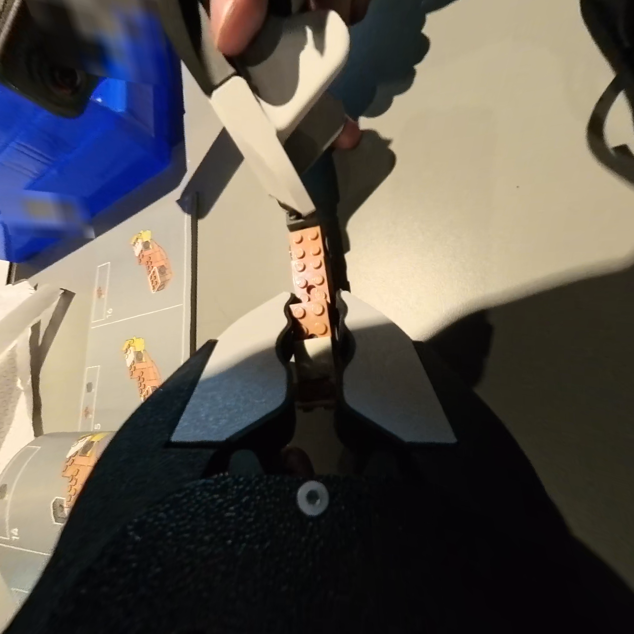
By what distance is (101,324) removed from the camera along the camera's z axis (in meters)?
0.236

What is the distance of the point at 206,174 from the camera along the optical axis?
0.219 m

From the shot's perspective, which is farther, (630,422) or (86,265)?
(86,265)

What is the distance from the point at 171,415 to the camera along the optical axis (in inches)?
2.66

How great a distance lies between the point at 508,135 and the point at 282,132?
0.110 meters

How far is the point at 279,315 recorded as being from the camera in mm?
107

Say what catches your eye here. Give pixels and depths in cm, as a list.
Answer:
- stepped orange-brown studded brick assembly (311, 286): 12.7 cm
- pale grey tabletop (481, 170): 13.2 cm

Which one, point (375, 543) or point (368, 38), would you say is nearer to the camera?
point (375, 543)

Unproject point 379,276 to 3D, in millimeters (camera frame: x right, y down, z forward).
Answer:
(34, -22, 145)

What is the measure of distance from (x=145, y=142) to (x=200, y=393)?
0.241m

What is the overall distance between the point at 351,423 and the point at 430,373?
0.097 feet

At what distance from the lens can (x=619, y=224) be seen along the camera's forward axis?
0.107 m

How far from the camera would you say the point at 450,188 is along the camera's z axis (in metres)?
0.137

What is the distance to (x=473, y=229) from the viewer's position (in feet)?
0.424

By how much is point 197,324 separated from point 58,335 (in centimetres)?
19.1

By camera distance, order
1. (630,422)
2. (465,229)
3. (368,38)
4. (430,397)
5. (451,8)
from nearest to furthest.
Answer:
(430,397), (630,422), (465,229), (451,8), (368,38)

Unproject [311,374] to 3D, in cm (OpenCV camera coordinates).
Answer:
(-0.2, 2.5, 11.3)

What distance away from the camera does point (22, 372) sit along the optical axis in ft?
0.859
